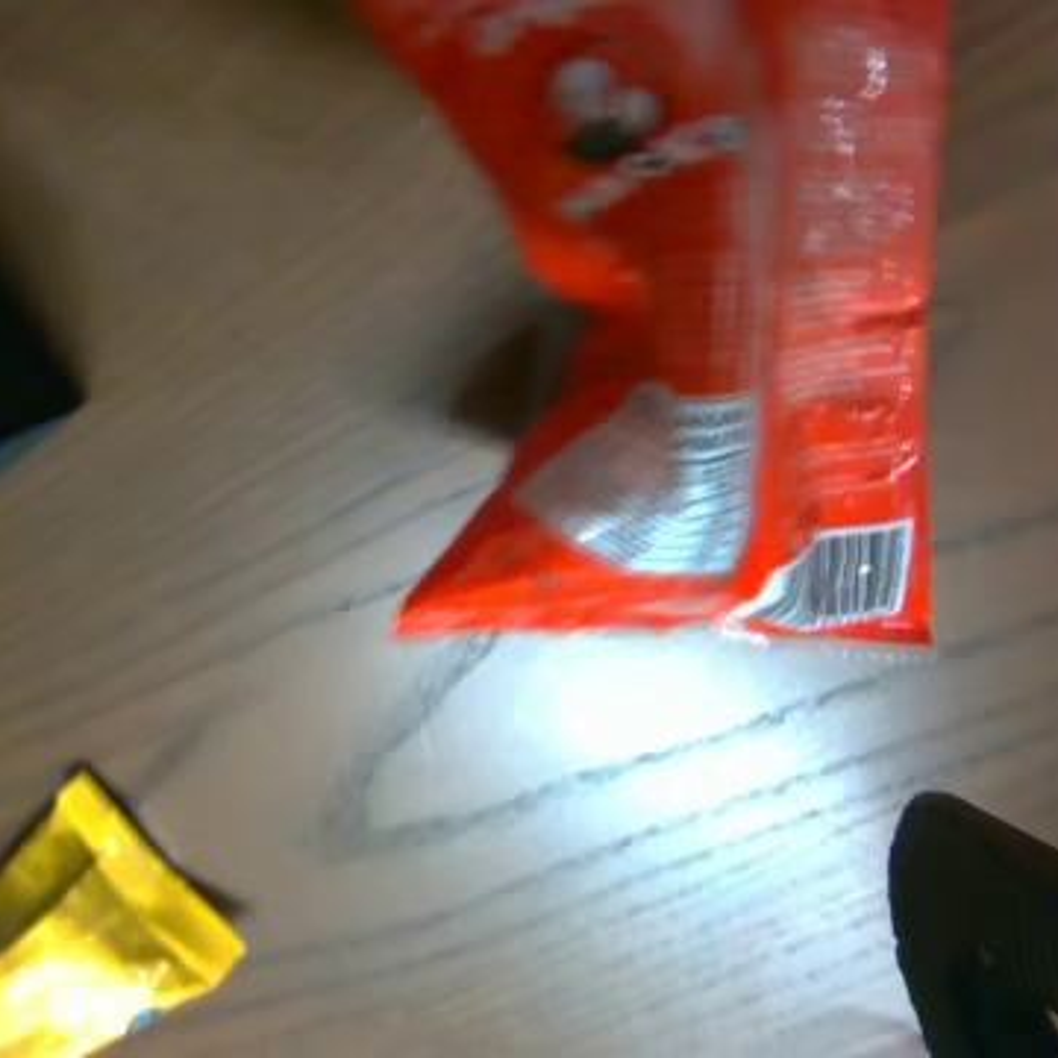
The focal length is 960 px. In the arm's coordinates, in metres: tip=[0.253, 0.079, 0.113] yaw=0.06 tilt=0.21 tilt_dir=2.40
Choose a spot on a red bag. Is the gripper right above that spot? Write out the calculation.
Red bag: at (697, 133)
Going straight down, the gripper lands at: (478, 596)
Gap right in the image ≈ 0.031 m
Gap up in the image ≈ 0.077 m
Image right, in the arm's axes = (cos(yaw), sin(yaw)) = (cos(0.06), sin(0.06)) = (0.998, 0.060)
Image up, in the arm's axes = (-sin(yaw), cos(yaw)) = (-0.060, 0.998)
Move = gap right * image right + gap up * image up = 0.031 * (0.998, 0.060) + 0.077 * (-0.060, 0.998) = (0.026, 0.079) m
New position = tip + move = (0.253, 0.079) + (0.026, 0.079) = (0.279, 0.158) m
Length of the move = sqrt(0.026^2 + 0.079^2) = 0.083 m
Lined up (within 0.02 m)? 0.083 >= 0.02, so no
